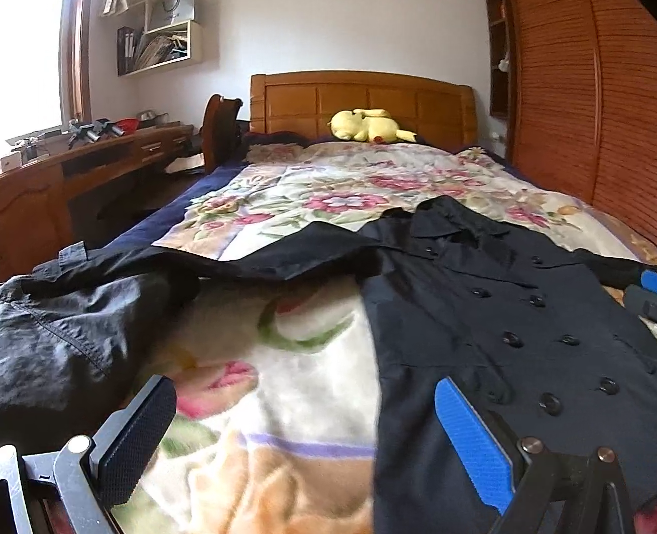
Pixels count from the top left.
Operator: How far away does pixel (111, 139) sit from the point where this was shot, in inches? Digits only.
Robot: 39.3
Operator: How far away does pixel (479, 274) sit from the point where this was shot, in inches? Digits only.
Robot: 16.2
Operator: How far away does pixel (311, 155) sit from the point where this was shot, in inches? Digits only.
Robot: 54.4
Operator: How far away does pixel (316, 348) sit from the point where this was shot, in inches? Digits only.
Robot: 11.2
